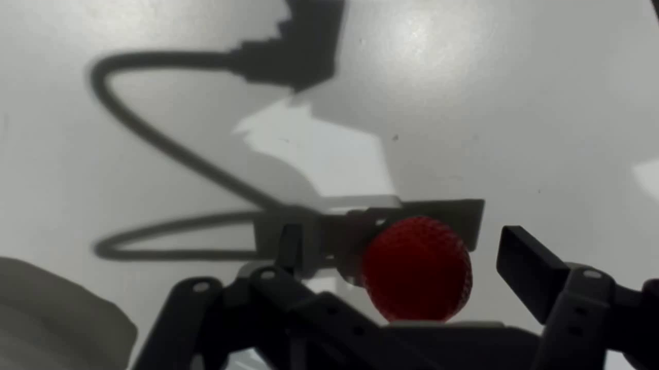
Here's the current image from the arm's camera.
Is the surface at 575,127 further back in the scene than the surface at 481,24? Yes or no? -> Yes.
Is the surface at 138,72 further back in the scene than the surface at 310,243? Yes or no? -> No.
How far does the camera sit from the surface at 305,178? -> 16.1 cm.
Estimate how far from the lens the surface at 256,145 is. -> 15.2 cm.
Please report the distance between the lens and the surface at 376,35. -> 14.3 cm.
